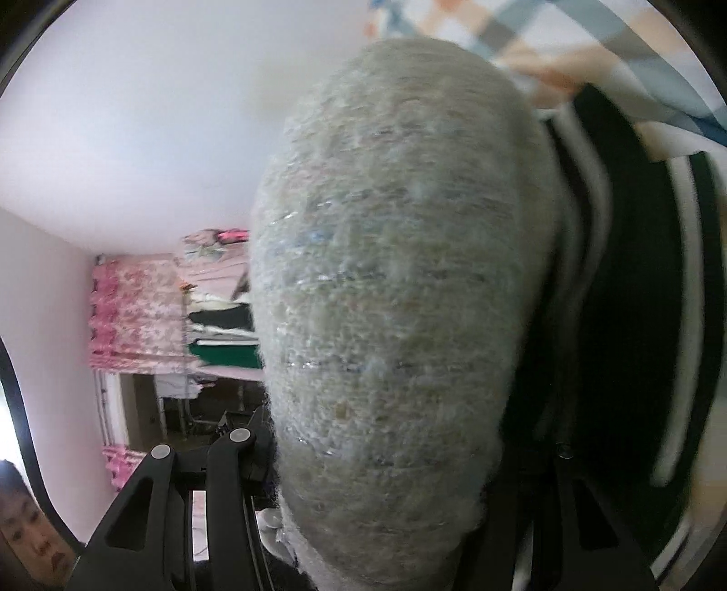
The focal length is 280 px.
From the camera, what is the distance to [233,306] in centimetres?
213.5

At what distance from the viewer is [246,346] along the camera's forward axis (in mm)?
2123
